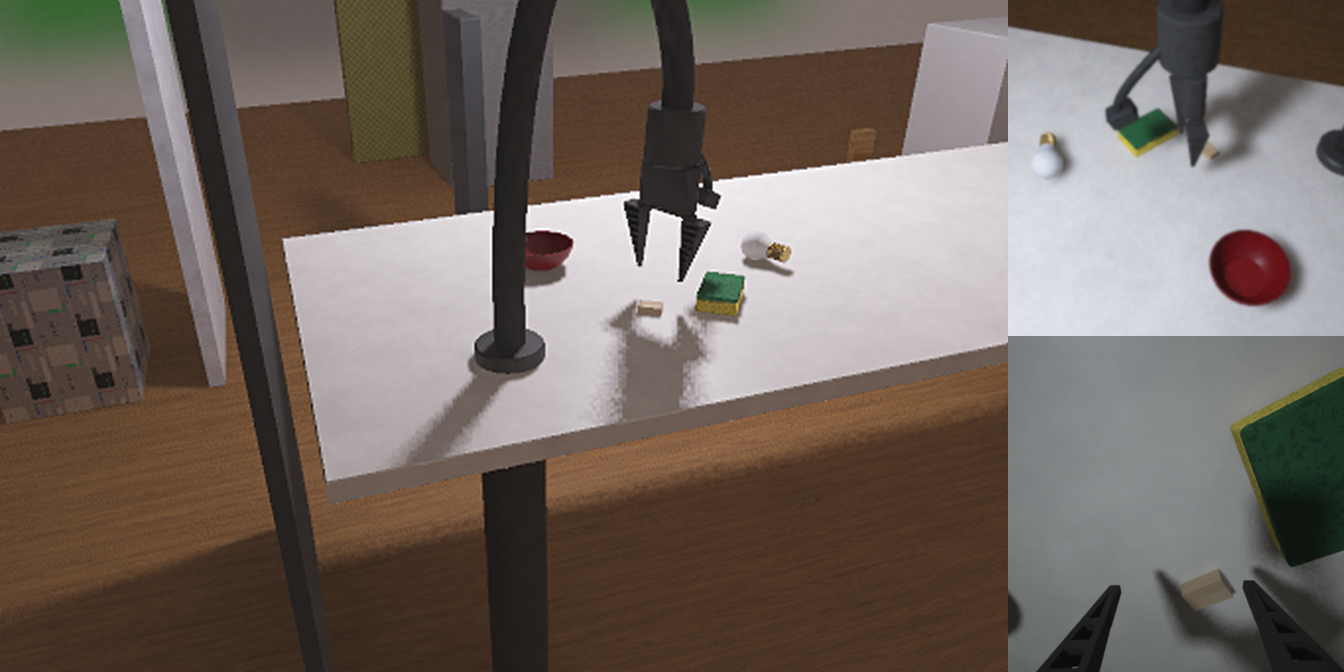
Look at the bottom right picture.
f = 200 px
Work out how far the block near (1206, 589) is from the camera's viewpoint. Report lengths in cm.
14.6 cm
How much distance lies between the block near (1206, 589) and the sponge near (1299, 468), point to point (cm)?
10.2 cm
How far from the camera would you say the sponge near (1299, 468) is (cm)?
8.9 cm
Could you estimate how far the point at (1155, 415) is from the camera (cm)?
10.4 cm
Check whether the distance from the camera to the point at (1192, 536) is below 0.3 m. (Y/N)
Y
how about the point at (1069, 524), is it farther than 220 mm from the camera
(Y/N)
N
